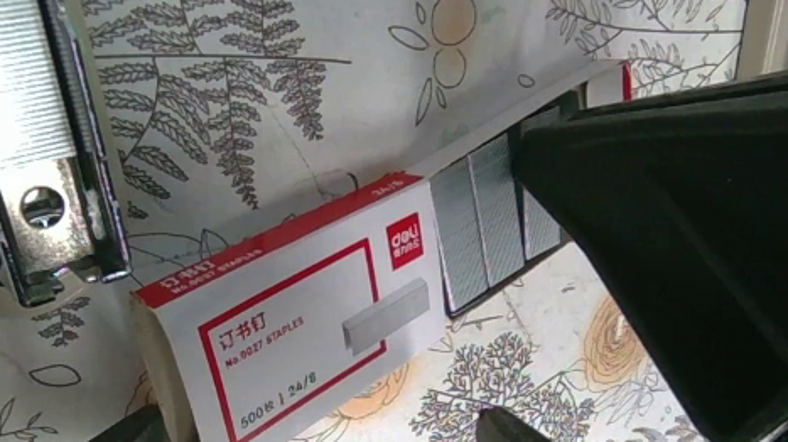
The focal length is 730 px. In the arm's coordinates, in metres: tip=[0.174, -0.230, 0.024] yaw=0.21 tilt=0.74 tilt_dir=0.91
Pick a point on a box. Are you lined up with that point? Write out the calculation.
Box: at (299, 314)
Spot straight below the gripper: (321, 414)
Error right in the image ≈ -0.004 m
Error up in the image ≈ 0.023 m
Image right, in the arm's axes = (cos(yaw), sin(yaw)) = (cos(0.21), sin(0.21)) = (0.978, 0.208)
Image up, in the arm's axes = (-sin(yaw), cos(yaw)) = (-0.208, 0.978)
Move = error right × image right + error up × image up = -0.004 × (0.978, 0.208) + 0.023 × (-0.208, 0.978) = (-0.009, 0.022) m
New position = tip + move = (0.174, -0.230) + (-0.009, 0.022) = (0.165, -0.208) m
Length of the move = √((-0.009)² + 0.022²) = 0.024 m
Lined up (within 0.02 m)? 0.024 ≥ 0.02, so no
